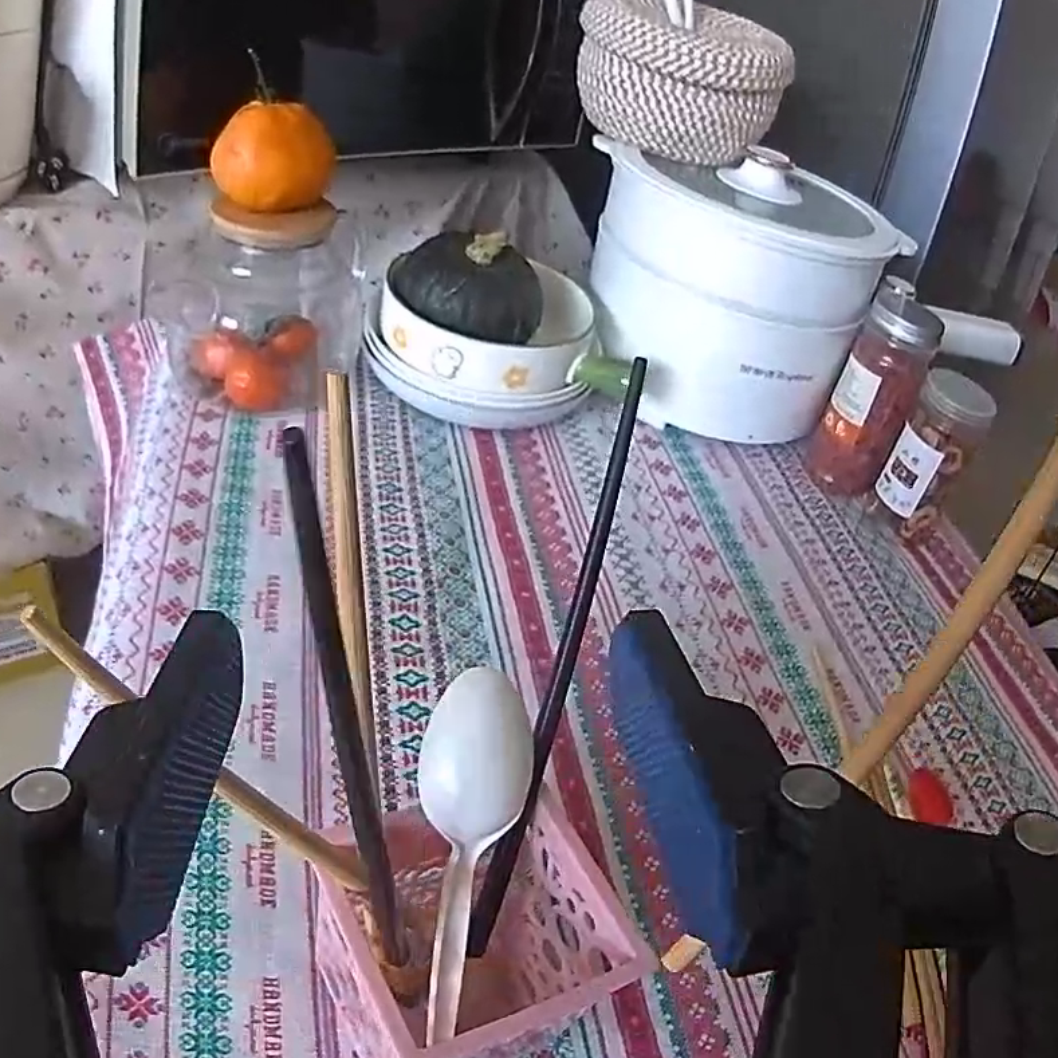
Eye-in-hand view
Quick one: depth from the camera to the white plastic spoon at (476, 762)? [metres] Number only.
0.217
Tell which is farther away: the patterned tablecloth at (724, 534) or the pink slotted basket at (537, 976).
patterned tablecloth
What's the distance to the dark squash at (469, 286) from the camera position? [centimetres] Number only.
53.8
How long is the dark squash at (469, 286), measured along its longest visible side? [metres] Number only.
0.110
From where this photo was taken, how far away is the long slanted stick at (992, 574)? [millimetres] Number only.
130
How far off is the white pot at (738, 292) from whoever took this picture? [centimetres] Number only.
52.3
